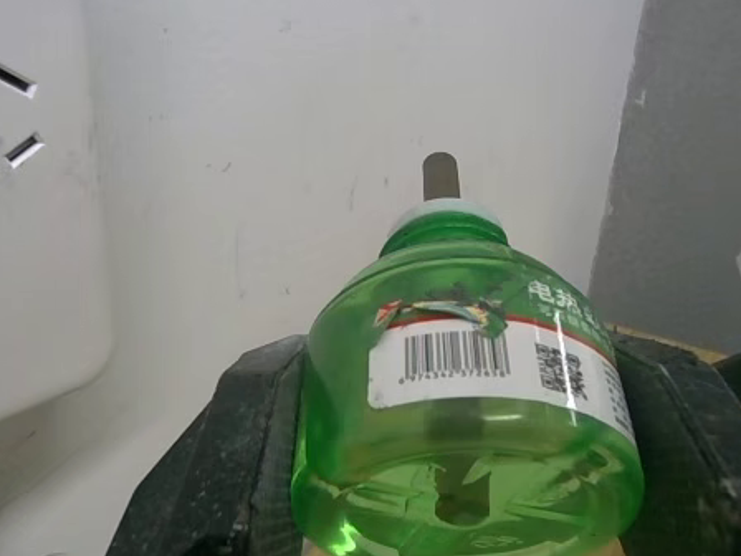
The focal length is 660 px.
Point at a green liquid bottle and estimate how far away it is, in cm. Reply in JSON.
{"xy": [472, 409], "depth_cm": 6.4}
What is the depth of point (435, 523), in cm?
7.7
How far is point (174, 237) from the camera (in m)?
0.211
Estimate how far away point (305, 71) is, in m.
0.244
